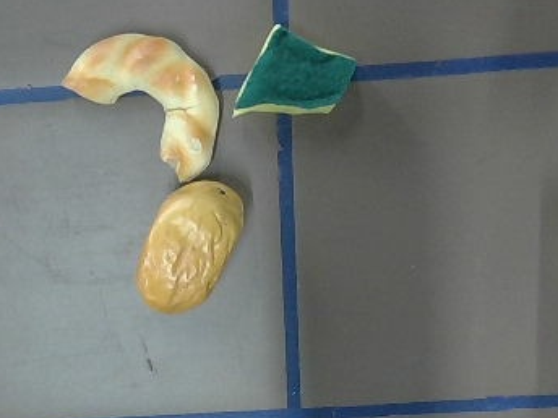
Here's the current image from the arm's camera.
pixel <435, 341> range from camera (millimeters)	530
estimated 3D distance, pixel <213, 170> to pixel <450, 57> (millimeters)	172
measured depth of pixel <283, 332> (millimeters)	522
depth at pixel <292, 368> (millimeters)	524
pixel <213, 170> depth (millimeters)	510
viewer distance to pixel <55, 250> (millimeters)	507
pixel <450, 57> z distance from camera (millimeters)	517
